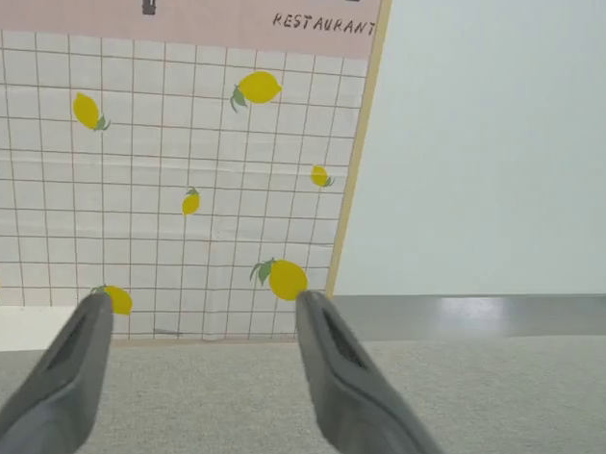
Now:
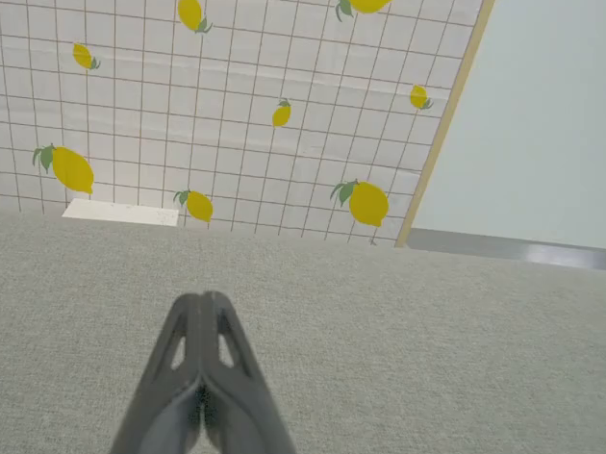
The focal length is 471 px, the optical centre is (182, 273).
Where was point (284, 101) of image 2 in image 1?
[192, 189]
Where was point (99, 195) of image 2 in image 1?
[7, 300]
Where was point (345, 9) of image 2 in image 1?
[239, 100]
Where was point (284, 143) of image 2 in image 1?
[197, 230]
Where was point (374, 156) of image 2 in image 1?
[287, 234]
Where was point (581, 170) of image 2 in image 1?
[477, 226]
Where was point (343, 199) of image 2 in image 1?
[263, 278]
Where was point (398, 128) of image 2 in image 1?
[305, 206]
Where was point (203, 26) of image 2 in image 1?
[101, 124]
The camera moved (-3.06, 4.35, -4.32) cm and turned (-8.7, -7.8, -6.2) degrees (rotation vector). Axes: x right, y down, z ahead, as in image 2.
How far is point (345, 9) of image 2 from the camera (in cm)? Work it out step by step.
Match in image 1: (239, 100)
Lens distortion: small
Corrected for the turn = (239, 100) rotated by (8.7, 7.8, 6.2) degrees = (337, 18)
Shift in y = 18 - 9 = 9 px, too small to triangulate
Depth by eye: about 74.6 cm
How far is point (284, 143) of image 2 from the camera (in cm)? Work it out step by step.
Match in image 1: (197, 230)
Lens distortion: small
Corrected for the turn = (197, 230) rotated by (8.7, 7.8, 6.2) degrees = (272, 161)
Shift in y = 161 - 143 = 18 px
Pixels from centre = 161 - 273 = -112 px
Depth = (focal length * move down - pixels from centre * move ahead) / shift = (471 * 4.35 - (-112) * (-4.32)) / 18 = (2048.85 - 483.84) / 18 = 1565.01 / 18 = 86.9 cm
